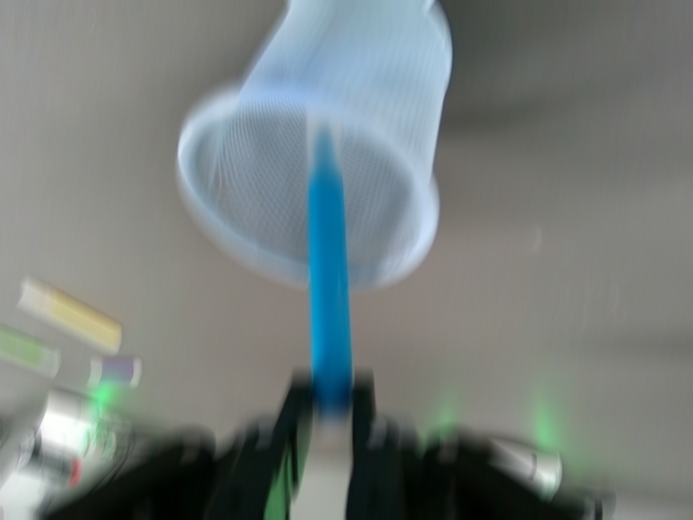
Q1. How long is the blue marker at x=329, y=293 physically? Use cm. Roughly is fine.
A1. Somewhere around 10 cm.

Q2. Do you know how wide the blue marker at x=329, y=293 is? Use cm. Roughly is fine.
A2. About 1 cm across.

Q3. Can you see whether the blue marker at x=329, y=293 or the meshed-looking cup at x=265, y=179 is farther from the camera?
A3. I think the meshed-looking cup.

